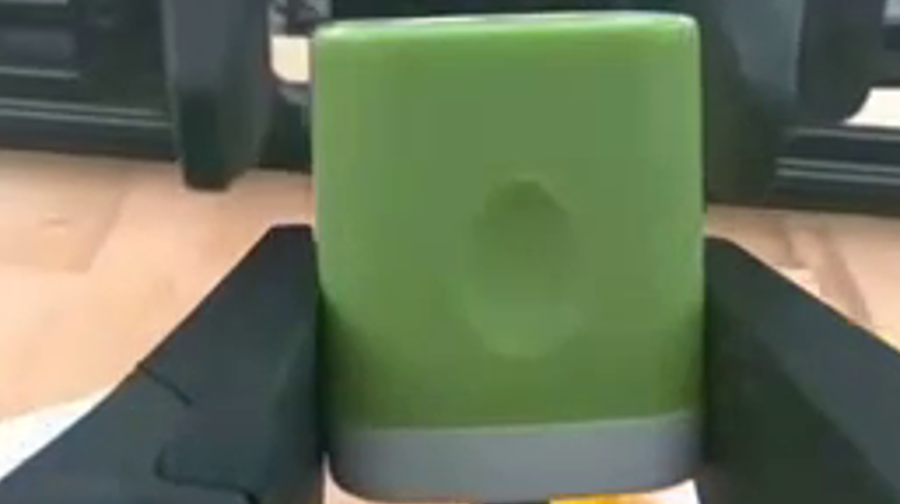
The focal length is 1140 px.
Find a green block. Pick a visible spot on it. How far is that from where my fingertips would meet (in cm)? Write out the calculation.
Where the fingertips would meet: pixel (532, 306), depth ≈ 10.9 cm
Green block: pixel (509, 288), depth ≈ 8.3 cm
Forward = object depth - fingertip depth = 8.3 - 10.9 = -2.6 cm
Right of the fingertips ≈ -0.4 cm
Down from the fingertips ≈ -0.6 cm
Distance = sqrt(forward^2 + right^2 + down^2) = sqrt((-2.6)^2 + (-0.4)^2 + (-0.6)^2) = 2.7 cm
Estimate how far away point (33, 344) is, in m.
0.45
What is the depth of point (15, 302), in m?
0.47
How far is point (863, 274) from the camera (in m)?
0.54
